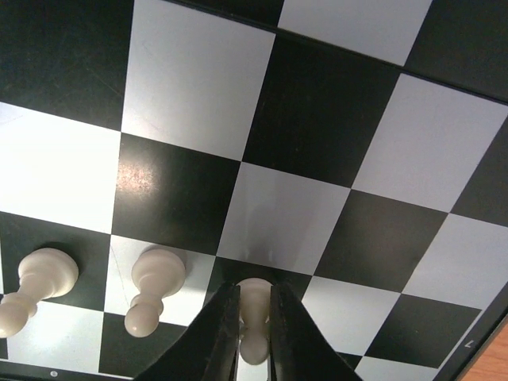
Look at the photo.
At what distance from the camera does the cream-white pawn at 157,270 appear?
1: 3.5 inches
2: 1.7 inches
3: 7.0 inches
1: 3.5 inches

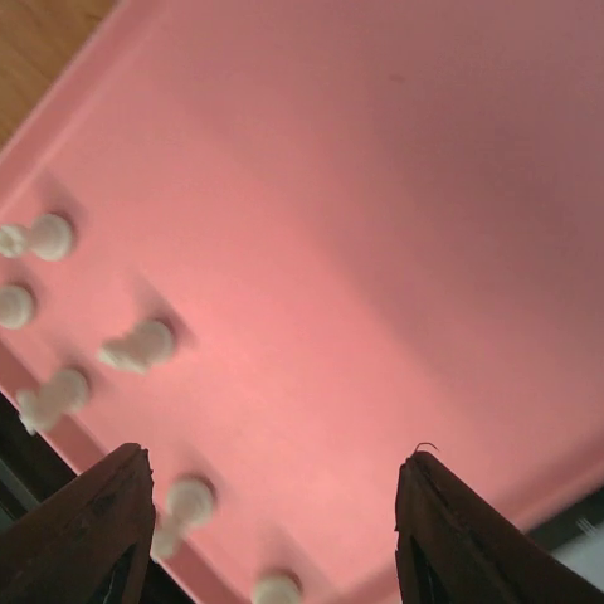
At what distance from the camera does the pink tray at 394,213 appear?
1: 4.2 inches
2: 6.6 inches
2: 6.6 inches

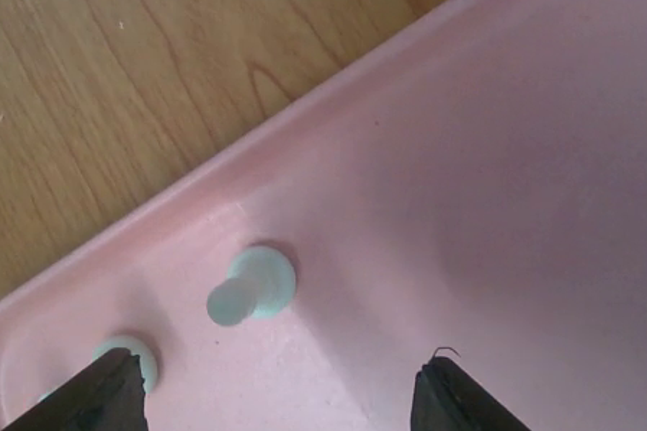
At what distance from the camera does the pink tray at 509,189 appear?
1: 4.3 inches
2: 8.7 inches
1: 4.3 inches

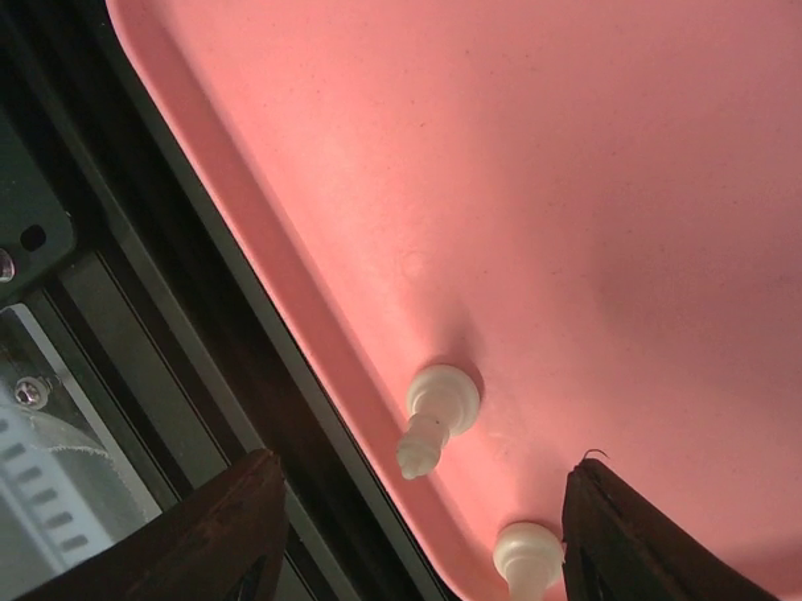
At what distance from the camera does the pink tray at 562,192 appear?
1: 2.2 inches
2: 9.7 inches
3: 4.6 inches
3: 4.6 inches

